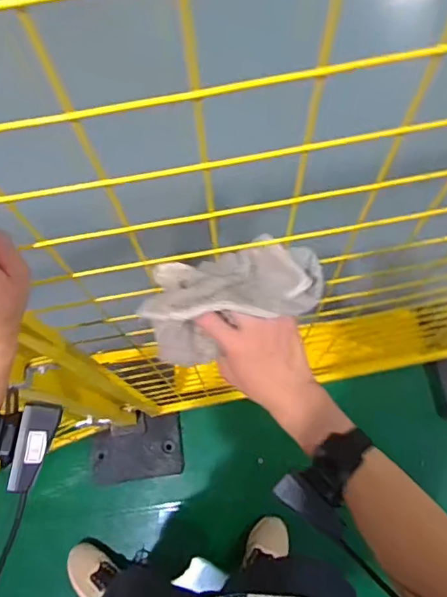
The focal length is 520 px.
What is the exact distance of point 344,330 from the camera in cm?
128.0

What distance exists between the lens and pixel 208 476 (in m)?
1.418

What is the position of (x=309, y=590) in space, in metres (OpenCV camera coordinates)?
(0.191, 0.645, 1.182)

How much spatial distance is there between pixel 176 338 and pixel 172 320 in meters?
0.018

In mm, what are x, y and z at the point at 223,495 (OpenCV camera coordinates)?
(0, 521, 1401)

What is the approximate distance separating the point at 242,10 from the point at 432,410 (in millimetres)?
1340

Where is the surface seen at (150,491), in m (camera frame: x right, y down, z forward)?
(-0.194, 0.511, 1.405)

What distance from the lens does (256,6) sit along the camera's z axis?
34.9 centimetres

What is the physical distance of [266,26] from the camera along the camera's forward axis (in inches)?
14.06

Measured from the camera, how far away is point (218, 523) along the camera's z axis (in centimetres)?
138.2

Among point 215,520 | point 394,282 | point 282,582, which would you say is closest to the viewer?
point 394,282

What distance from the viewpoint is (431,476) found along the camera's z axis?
4.911 ft

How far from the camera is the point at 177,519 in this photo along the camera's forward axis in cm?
139.1

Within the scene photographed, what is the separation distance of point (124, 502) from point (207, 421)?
0.984 ft

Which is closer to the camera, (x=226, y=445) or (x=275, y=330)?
(x=275, y=330)

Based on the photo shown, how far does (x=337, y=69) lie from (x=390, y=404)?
4.671ft

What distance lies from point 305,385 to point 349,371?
94.2 centimetres

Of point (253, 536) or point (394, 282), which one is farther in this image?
point (253, 536)

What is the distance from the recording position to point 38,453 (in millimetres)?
419

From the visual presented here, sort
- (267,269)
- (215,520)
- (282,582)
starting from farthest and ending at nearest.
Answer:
1. (215,520)
2. (282,582)
3. (267,269)

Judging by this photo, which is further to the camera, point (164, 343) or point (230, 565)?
point (230, 565)

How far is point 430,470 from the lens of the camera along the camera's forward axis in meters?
1.498

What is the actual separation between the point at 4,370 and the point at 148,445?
3.382ft
